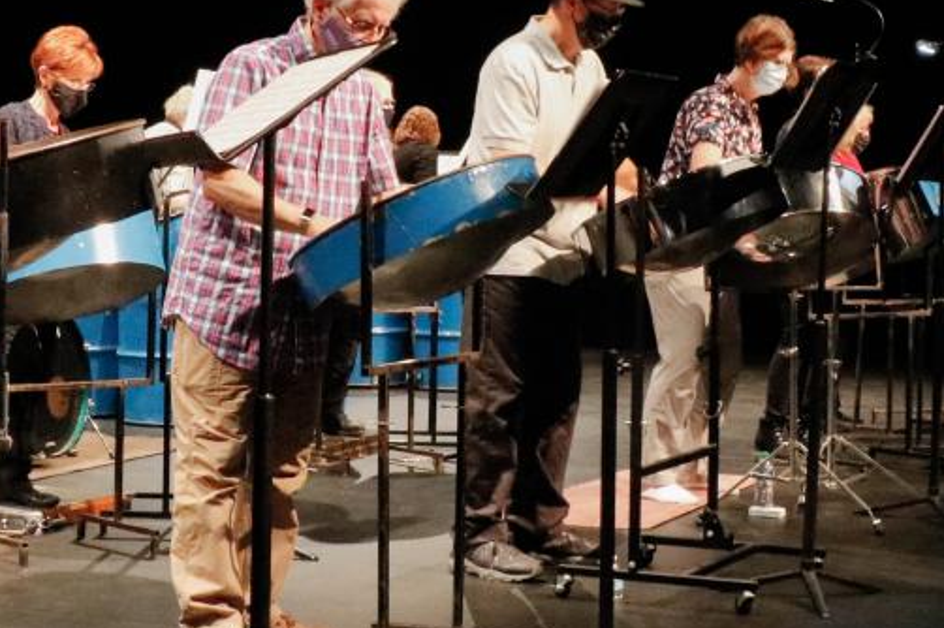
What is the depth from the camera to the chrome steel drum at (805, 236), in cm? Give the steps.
Opposite edges: (856, 171), (740, 292)
Physical size across the view ~ 37.7 cm
Size in pixels = sqrt((856 - 740)**2 + (292 - 171)**2) = 168 px
Focal length ~ 2170 px
Depth = focal length * physical size / size in pixels = 2170 * 37.7 / 168 = 487.0 cm
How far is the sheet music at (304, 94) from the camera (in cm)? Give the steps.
Opposite edges: (213, 160), (388, 40)
Physical size across the view ~ 26.2 cm
Size in pixels = sqrt((388 - 213)**2 + (160 - 40)**2) = 212 px
Depth = focal length * physical size / size in pixels = 2170 * 26.2 / 212 = 268.2 cm
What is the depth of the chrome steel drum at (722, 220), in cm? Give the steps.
Opposite edges: (639, 252), (789, 197)
Physical size across the view ~ 31.5 cm
Size in pixels = sqrt((789 - 639)**2 + (252 - 197)**2) = 160 px
Depth = focal length * physical size / size in pixels = 2170 * 31.5 / 160 = 427.2 cm
